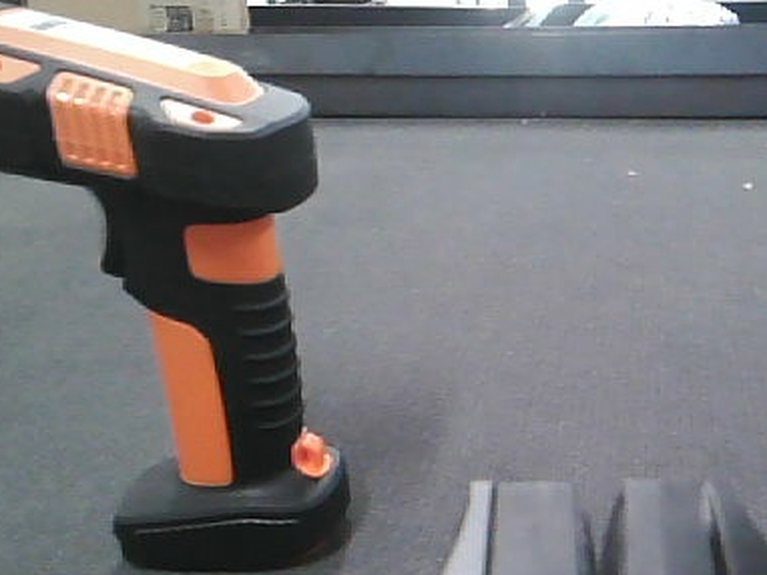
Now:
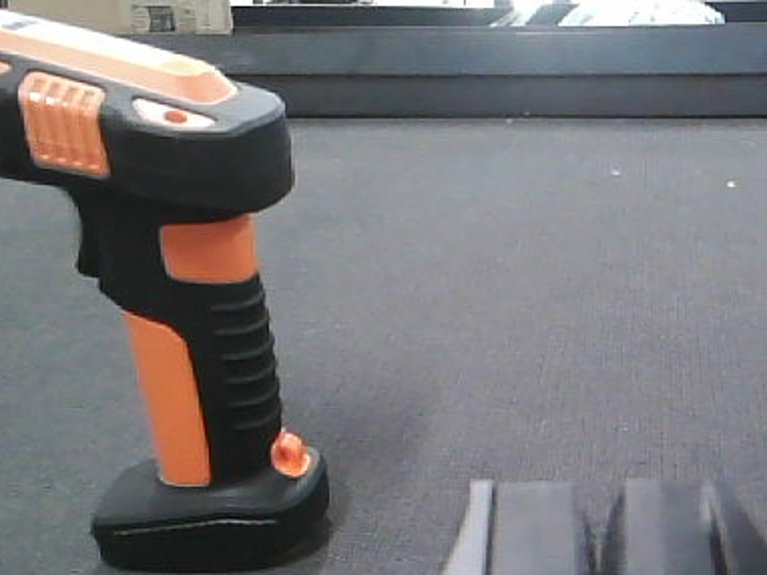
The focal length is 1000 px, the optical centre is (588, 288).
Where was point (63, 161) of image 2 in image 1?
[91, 161]
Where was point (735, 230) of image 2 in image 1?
[752, 231]
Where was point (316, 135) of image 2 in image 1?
[333, 135]
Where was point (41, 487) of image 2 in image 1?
[62, 485]
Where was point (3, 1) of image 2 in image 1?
[22, 0]
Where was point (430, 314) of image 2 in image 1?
[447, 315]
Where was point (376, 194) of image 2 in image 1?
[393, 194]
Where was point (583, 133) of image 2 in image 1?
[598, 134]
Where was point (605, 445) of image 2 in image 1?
[623, 446]
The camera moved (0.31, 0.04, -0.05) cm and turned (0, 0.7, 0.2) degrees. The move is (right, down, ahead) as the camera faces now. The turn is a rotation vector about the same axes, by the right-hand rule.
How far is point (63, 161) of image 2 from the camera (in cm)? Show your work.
Match in image 1: (91, 161)
Lens distortion: too large to triangulate
Depth by eye ≈ 28.2 cm
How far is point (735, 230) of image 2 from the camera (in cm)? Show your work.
Match in image 1: (752, 231)
Lens distortion: small
Corrected for the turn = (752, 231) rotated by (0, -0.7, -0.2) degrees = (739, 231)
Shift in x = 739 - 735 = 4 px, too small to triangulate
Depth by eye ≈ 65.2 cm
